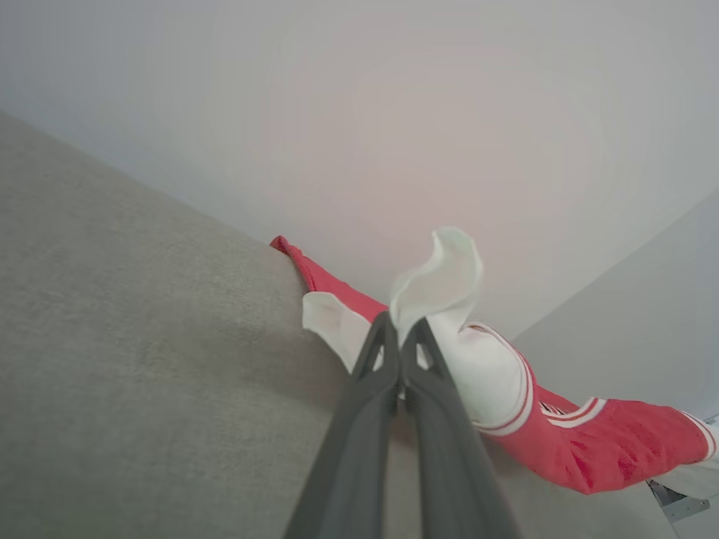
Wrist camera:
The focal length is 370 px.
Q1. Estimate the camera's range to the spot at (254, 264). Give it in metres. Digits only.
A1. 0.328

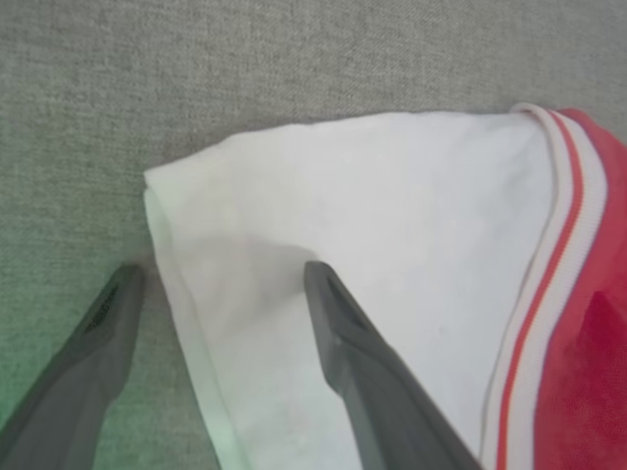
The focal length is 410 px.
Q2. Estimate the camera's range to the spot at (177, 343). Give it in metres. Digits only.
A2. 0.106

